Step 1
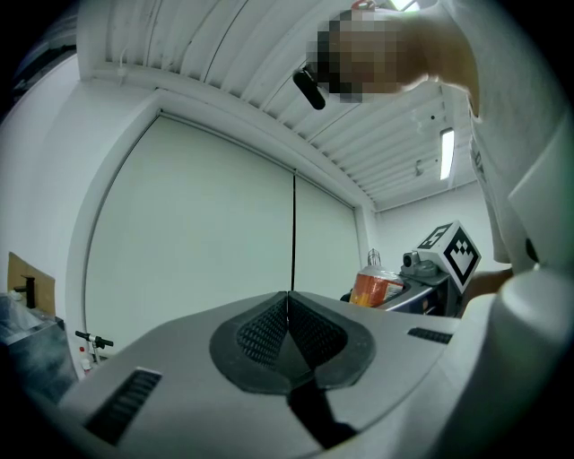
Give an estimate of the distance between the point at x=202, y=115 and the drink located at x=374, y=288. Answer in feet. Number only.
6
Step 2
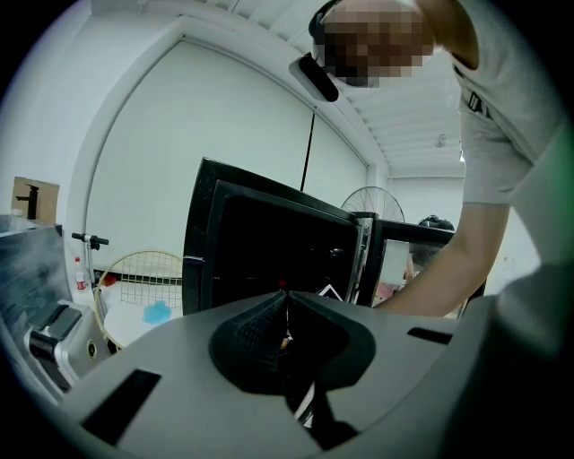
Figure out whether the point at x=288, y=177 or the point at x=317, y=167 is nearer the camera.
point at x=288, y=177
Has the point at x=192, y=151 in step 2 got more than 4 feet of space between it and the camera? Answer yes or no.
no
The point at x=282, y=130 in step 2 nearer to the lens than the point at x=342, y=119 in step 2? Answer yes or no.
yes
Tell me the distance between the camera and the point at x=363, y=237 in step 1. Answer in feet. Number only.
8
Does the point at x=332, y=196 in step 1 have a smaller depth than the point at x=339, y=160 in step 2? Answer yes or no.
no
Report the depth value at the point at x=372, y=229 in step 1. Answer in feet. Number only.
9
